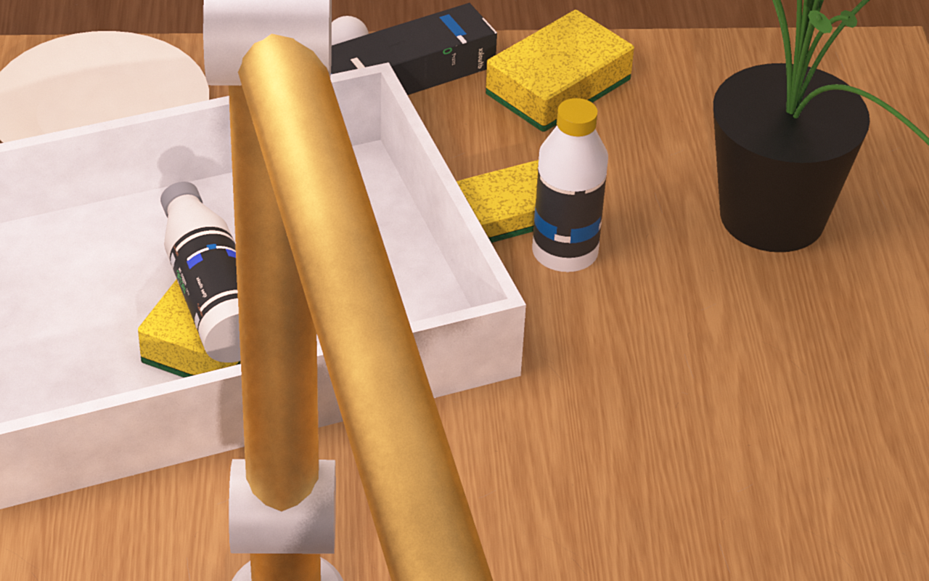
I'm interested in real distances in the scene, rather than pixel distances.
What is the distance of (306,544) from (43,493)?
26.4 cm

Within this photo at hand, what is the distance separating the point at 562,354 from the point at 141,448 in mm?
331

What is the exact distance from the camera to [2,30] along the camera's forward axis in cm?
292.0

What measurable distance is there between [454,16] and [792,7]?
49.10 inches

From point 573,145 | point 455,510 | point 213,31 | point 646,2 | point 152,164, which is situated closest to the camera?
point 455,510

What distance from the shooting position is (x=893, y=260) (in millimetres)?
1723

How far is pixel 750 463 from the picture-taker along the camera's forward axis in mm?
1561

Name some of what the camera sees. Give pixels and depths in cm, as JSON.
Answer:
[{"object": "bottle", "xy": [570, 189], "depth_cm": 164.1}]

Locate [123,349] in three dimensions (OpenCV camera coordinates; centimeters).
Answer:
(-25.7, 4.5, 161.9)

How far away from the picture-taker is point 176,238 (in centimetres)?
159.1

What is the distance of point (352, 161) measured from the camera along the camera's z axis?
1.090 metres

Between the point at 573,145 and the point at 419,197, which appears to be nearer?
the point at 573,145

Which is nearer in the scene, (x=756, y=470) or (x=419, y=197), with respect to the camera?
(x=756, y=470)

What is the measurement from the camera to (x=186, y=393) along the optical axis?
1498mm

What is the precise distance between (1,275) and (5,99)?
0.204 m

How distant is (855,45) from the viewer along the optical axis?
6.316 feet

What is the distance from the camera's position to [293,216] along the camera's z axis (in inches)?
42.23

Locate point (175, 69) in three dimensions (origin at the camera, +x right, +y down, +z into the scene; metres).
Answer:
(-0.249, -0.190, 1.847)
